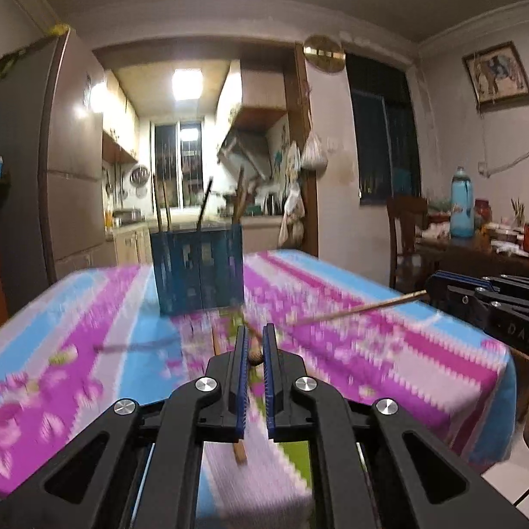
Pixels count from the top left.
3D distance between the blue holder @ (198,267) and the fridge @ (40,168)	0.860m
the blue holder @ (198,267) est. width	0.143m
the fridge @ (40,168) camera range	0.709m
